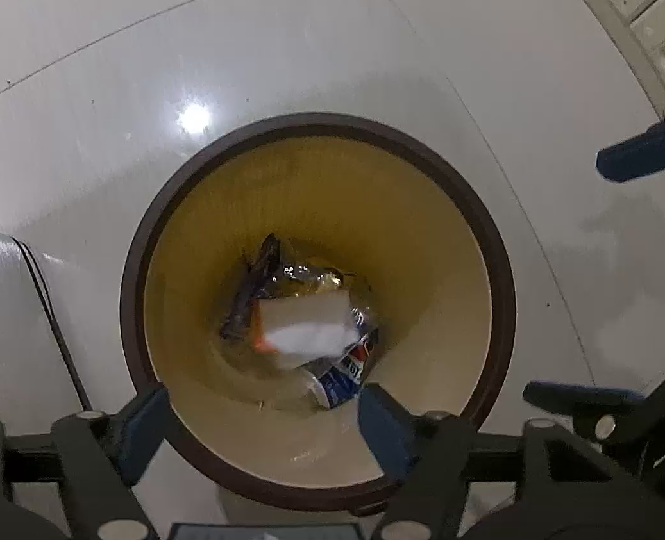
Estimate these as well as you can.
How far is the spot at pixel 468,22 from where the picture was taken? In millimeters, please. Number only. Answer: 642
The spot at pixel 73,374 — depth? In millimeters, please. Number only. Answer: 474
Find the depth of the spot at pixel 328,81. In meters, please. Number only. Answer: 0.583
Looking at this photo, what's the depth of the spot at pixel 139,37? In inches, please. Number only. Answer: 21.8
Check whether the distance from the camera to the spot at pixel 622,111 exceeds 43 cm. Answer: Yes
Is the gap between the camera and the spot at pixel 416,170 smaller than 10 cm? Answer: No
